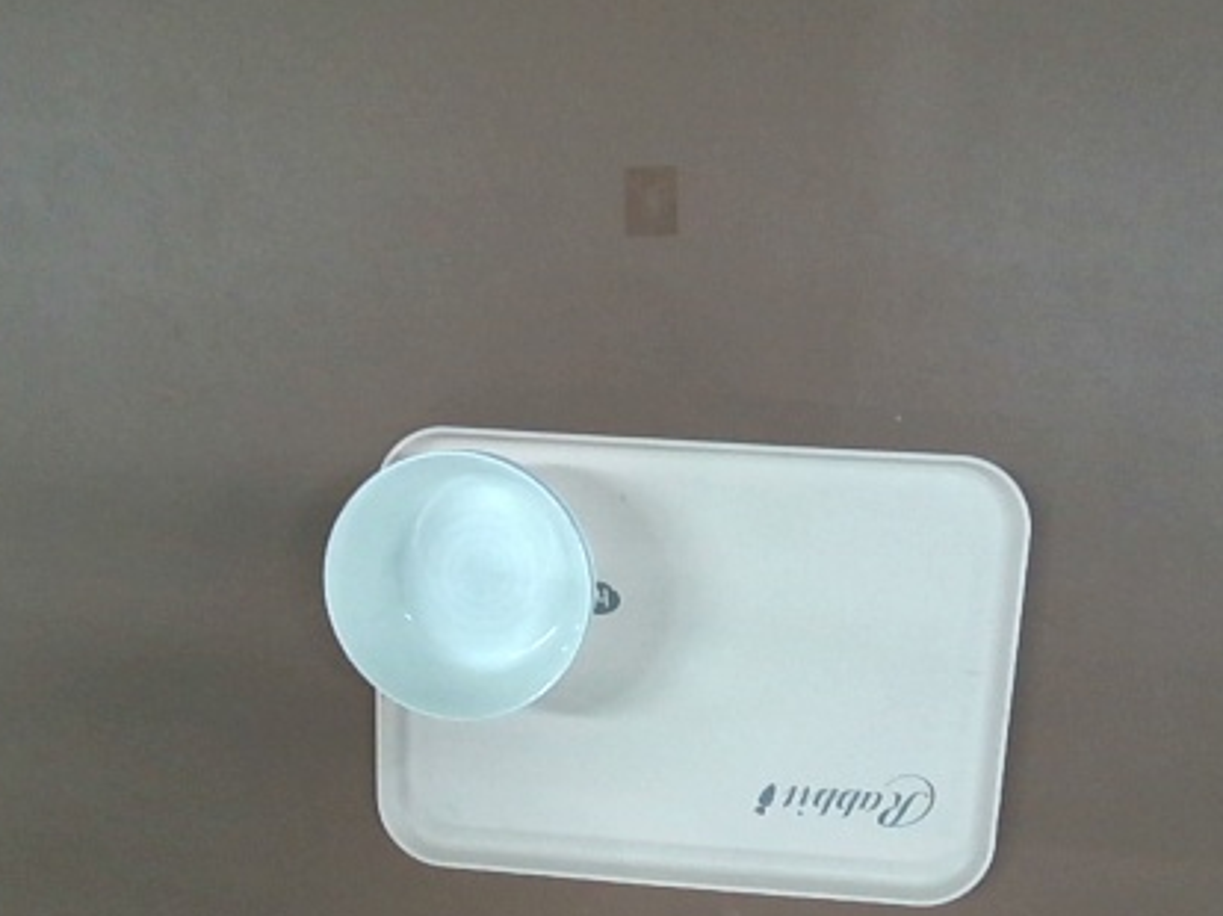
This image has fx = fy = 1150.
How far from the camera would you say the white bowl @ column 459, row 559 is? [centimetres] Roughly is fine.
Depth: 54 centimetres.
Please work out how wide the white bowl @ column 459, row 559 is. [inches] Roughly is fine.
Somewhere near 5 inches.
